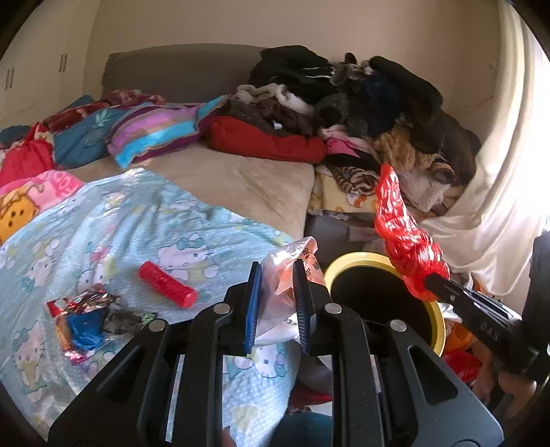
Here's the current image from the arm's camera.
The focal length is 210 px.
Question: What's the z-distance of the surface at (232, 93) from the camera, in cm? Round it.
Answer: Around 86 centimeters.

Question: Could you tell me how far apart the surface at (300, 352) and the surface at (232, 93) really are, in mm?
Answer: Around 1014 millimeters.

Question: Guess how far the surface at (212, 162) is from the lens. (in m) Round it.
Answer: Around 0.71 meters.

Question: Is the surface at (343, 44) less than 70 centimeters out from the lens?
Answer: No.

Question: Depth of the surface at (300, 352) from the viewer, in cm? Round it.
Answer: Around 28 centimeters.

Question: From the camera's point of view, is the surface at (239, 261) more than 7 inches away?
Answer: Yes.

